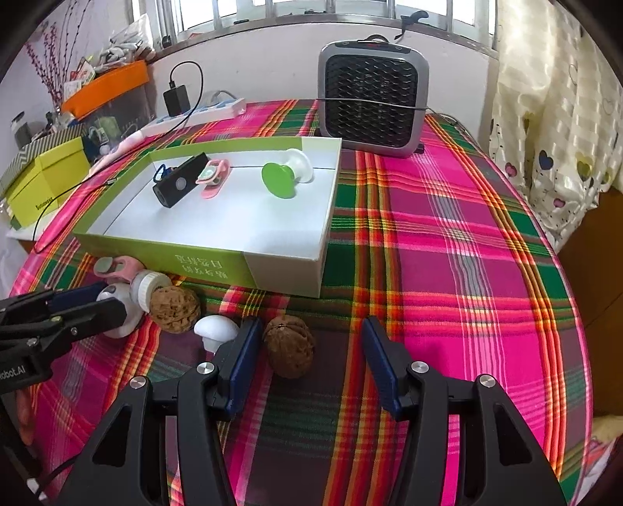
How far away does the surface at [198, 154] sit from the point where this was shot, in millimeters? Leave out the unit. -> 227
Can you tell how far the surface at [146, 100] is from the camera, in millimeters? Leave out the unit. -> 456
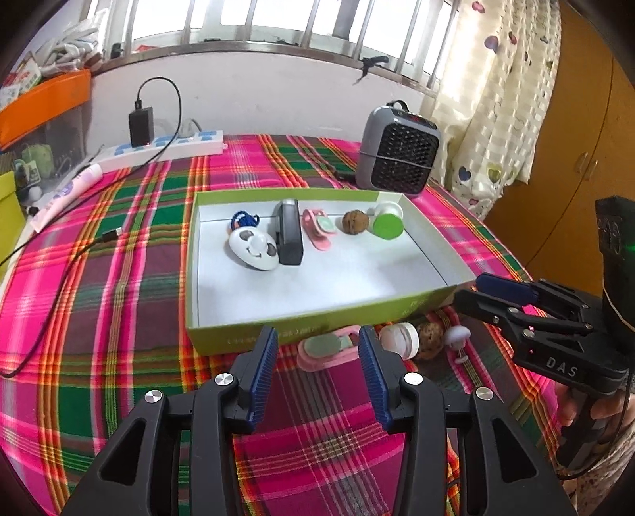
How far away does the surface at [121, 201] sit from the point where this was shot, in millimeters? Leave out the unit. -> 226
Can you tell how far the surface at [408, 145] is from the camera, in millimeters? Leave out the unit. -> 279
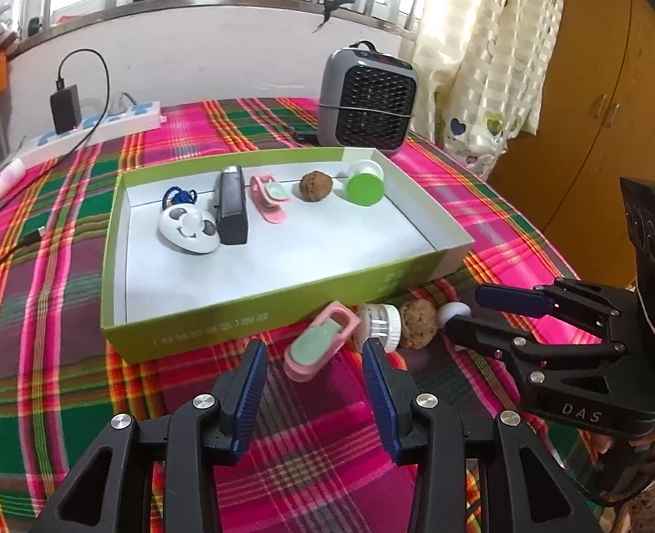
How far away does the surface at [130, 205] sit from the point where this was shot, in millimeters? Leave out the unit. -> 192
Can you tell how far the surface at [99, 282] is from the camera, in millimeters? Leave out the unit. -> 144
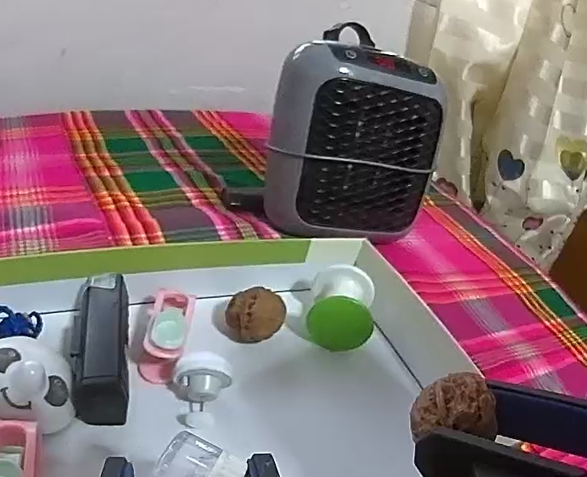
How far away does the surface at [99, 93] sit from the point where this was shot, in millimeters? Leave out the unit. -> 534
Can you tell how far the surface at [113, 442] is from the camera, in millimeters? Leave out the unit. -> 167
